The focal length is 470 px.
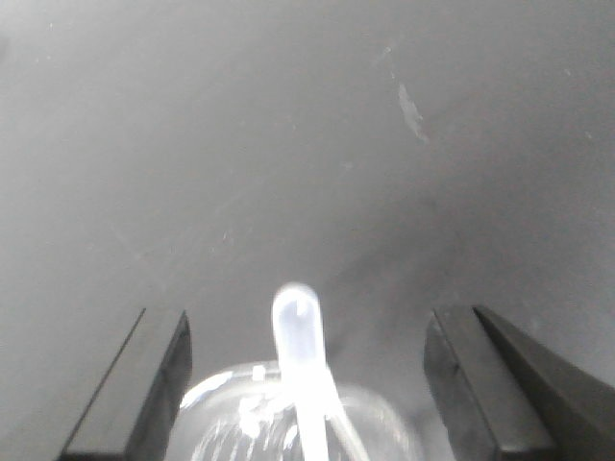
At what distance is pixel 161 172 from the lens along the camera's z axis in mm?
293

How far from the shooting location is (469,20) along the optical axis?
0.819 ft

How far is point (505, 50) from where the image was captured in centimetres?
23.7

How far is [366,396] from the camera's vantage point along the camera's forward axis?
206mm

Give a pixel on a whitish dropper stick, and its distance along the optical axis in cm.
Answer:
[297,321], 22.3 cm

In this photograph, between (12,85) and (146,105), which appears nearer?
(146,105)

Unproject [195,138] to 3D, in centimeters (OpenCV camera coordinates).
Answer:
(-6.9, -4.7, 29.2)

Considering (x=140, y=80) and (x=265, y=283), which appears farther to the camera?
(x=140, y=80)

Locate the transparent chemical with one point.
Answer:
(241,418)

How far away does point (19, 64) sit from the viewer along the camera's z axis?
0.390 metres

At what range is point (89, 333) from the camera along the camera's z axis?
27.2 cm

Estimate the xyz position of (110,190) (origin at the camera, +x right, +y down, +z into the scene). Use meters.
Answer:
(-0.126, -0.016, 0.303)

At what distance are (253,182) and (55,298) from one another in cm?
14.3

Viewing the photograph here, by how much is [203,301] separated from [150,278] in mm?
39

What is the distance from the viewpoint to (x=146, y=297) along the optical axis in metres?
0.266

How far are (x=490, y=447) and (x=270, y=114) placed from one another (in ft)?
0.758

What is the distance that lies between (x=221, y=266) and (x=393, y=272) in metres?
0.093

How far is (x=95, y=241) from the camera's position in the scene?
0.294 m

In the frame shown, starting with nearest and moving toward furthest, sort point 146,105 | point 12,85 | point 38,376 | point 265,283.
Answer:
1. point 265,283
2. point 38,376
3. point 146,105
4. point 12,85
